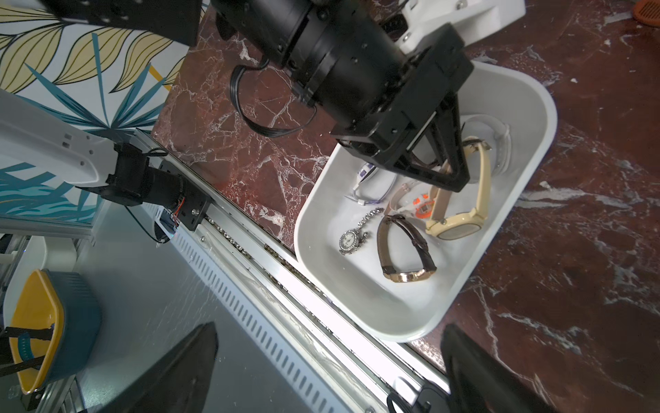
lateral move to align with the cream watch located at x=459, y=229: Right: 11 centimeters
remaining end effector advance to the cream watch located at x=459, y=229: 10 centimeters
